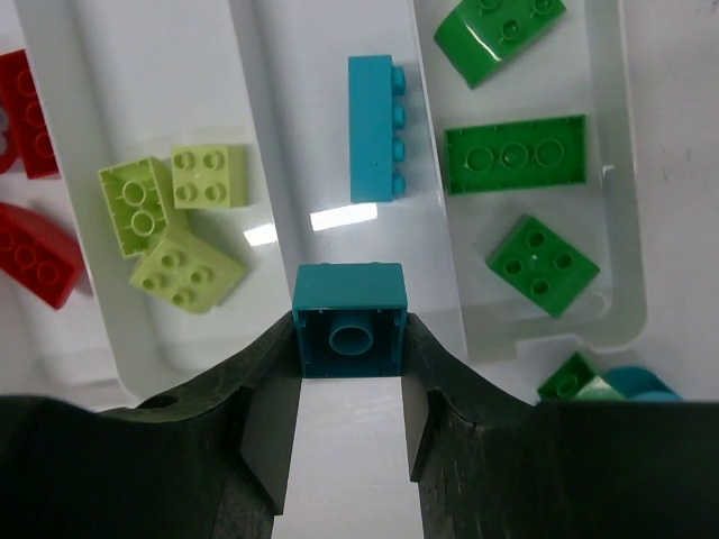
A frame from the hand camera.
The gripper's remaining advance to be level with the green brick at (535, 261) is 54 mm.
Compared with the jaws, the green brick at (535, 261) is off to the right.
